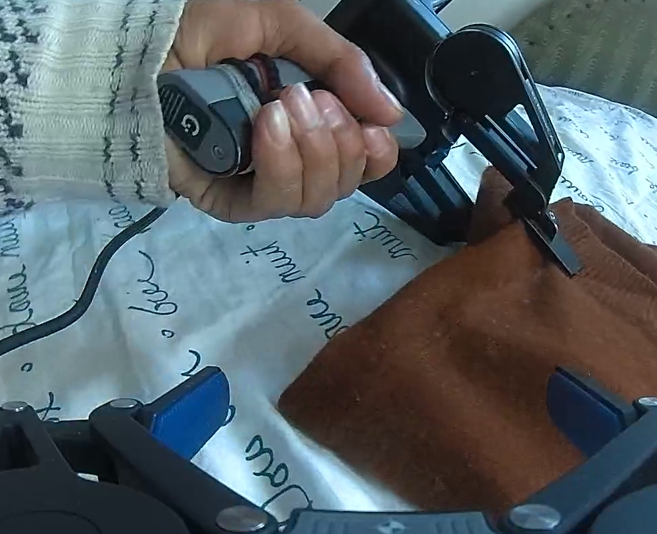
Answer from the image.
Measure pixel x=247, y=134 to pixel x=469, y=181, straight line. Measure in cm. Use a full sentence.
Measured point to point, pixel x=247, y=134 and pixel x=469, y=181 are 23.4 centimetres apart.
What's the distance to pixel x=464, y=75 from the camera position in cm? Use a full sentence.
Along the camera's viewing axis, pixel x=464, y=75 is 21.9 centimetres out.
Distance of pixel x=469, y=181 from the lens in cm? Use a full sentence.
The camera sees pixel x=469, y=181 at a depth of 36.1 centimetres.
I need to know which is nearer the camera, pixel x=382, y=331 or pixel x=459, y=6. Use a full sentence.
Pixel x=382, y=331 and pixel x=459, y=6 differ in depth, and the closer of them is pixel x=382, y=331.
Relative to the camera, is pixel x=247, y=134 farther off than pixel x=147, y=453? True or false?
True.
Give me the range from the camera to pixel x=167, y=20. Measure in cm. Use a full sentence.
Relative to the camera, pixel x=167, y=20 sits at a depth of 16.2 centimetres.
